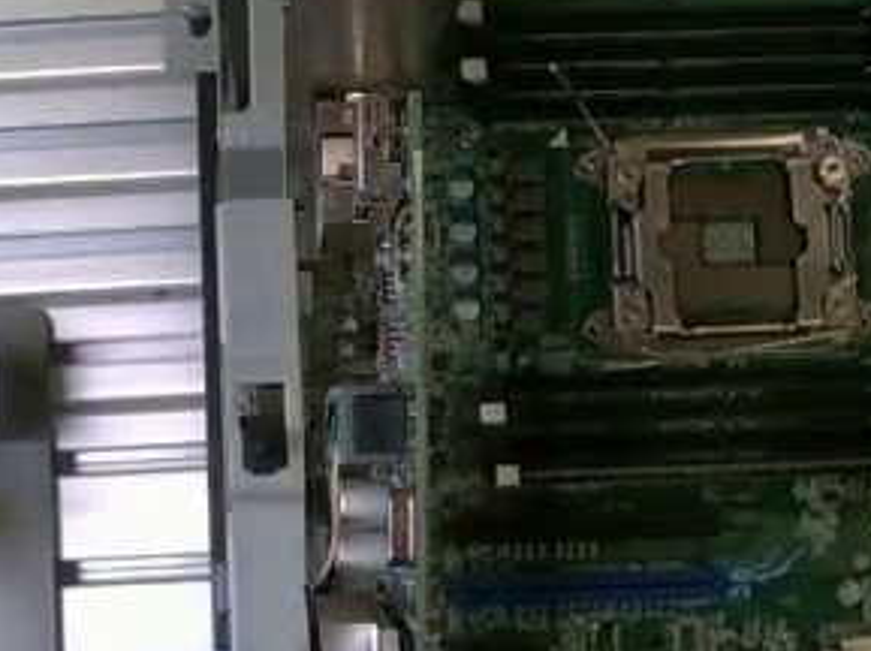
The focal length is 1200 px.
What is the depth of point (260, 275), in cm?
25.8
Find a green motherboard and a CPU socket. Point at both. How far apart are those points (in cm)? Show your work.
Green motherboard: at (785, 577), depth: about 40.1 cm
CPU socket: at (733, 221), depth: about 40.4 cm
Offset across the image: about 12.2 cm
Depth offset = 40.4 - 40.1 = 0.3 cm
Total distance = sqrt(offset across the image^2 + depth offset^2) = sqrt(12.2^2 + 0.3^2) = 12.2 cm
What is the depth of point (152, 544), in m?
0.426
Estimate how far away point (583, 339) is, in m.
0.403
